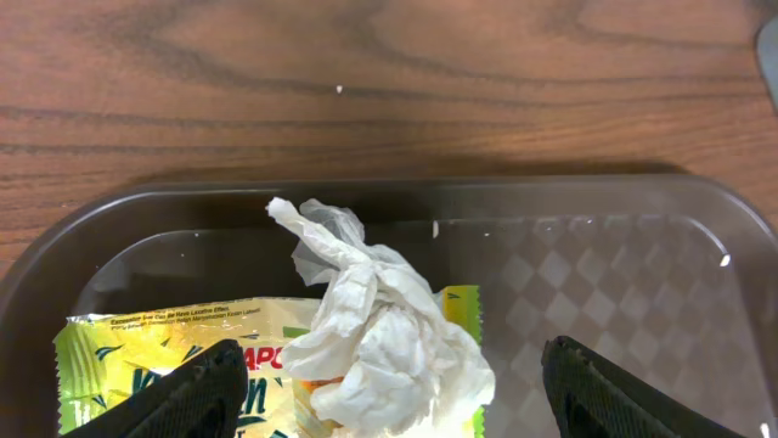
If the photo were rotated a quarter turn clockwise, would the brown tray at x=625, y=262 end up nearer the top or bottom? bottom
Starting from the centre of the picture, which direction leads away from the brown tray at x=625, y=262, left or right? left
